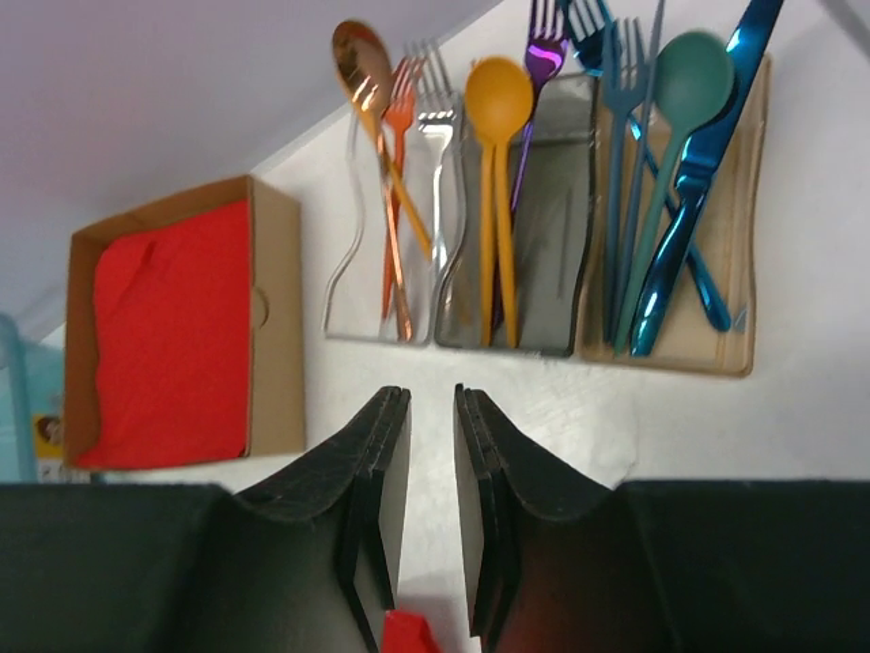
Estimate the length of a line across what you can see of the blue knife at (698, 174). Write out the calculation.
Real span ≈ 1.9 cm
Edges: (679, 167), (714, 180)
Span in the image = sqrt((714 - 679)^2 + (180 - 167)^2) = 37 px
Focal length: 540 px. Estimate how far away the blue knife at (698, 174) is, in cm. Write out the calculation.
Depth = focal length * real span / span in the image = 540 * 1.9 / 37 = 27.7 cm
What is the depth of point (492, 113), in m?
0.312
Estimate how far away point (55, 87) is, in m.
0.337
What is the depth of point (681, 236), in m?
0.282
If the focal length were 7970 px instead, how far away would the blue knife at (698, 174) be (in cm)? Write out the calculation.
Depth = focal length * real span / span in the image = 7970 * 1.9 / 37 = 409.3 cm
